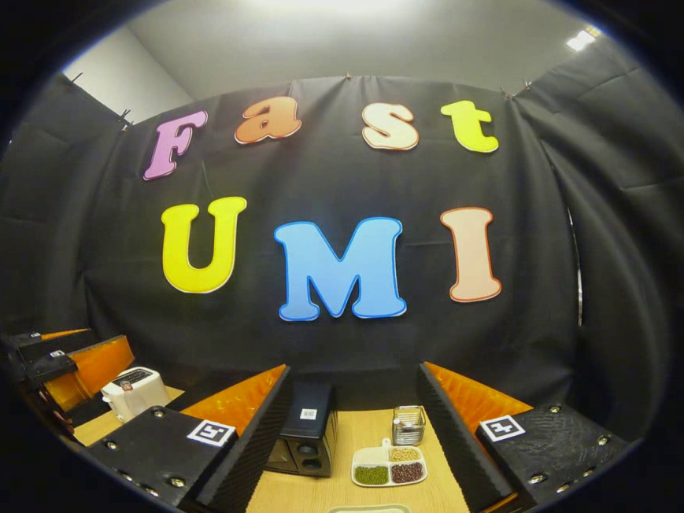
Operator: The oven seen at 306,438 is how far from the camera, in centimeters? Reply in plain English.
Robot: From the lens, the oven seen at 306,438 is about 31.6 centimeters away.
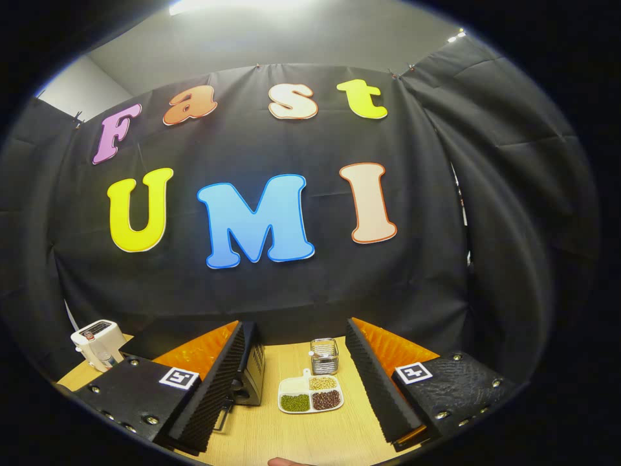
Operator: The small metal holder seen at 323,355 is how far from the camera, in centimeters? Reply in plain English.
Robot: From the lens, the small metal holder seen at 323,355 is about 48.3 centimeters away.
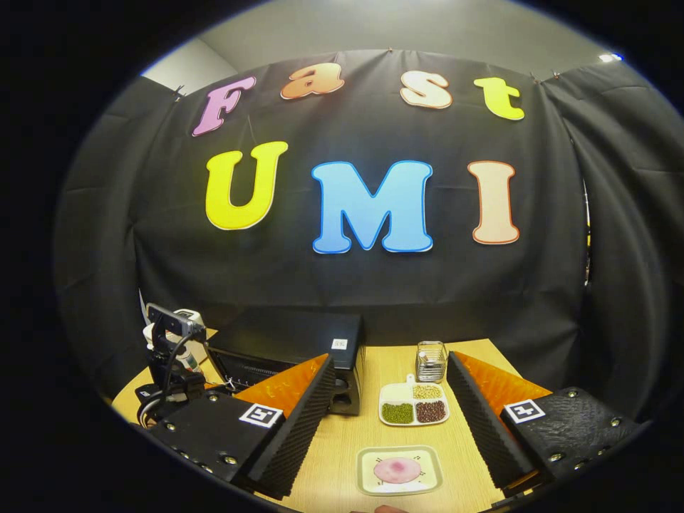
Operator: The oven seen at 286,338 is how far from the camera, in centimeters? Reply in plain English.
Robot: From the lens, the oven seen at 286,338 is about 44.9 centimeters away.
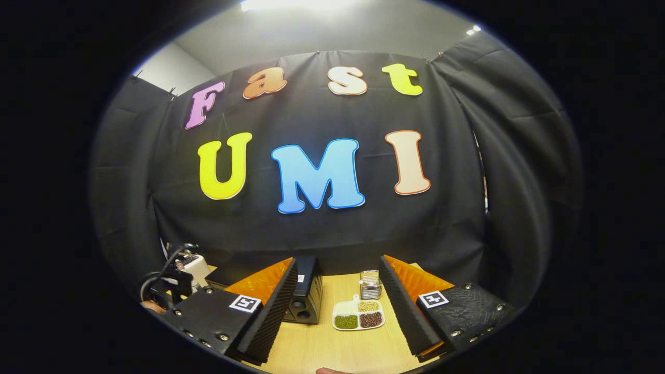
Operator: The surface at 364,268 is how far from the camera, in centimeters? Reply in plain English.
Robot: From the lens, the surface at 364,268 is about 65.6 centimeters away.
